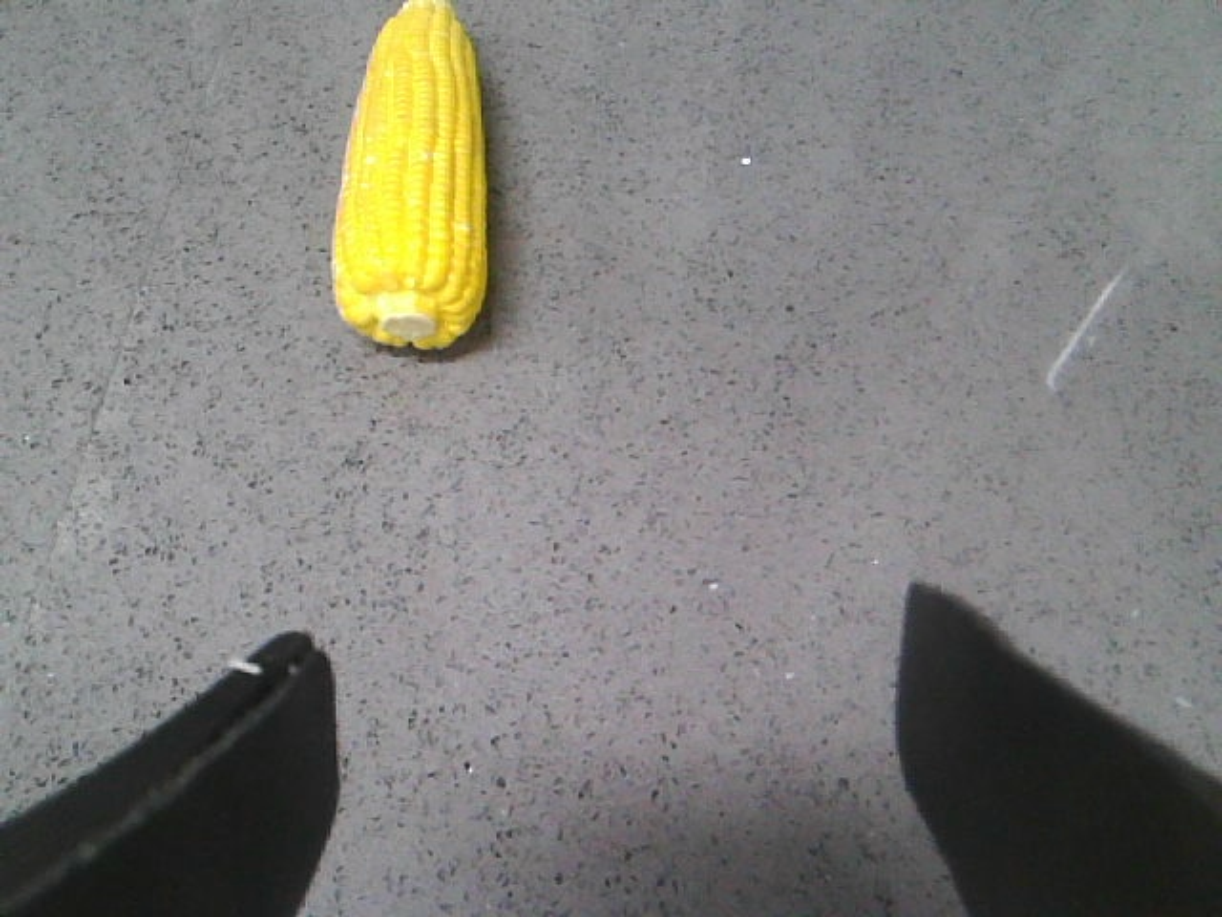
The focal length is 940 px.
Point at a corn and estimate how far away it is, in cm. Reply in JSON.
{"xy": [411, 176], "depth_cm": 31.7}
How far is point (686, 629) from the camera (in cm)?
28.3
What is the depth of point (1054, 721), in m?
0.09
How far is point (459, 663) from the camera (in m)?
0.27
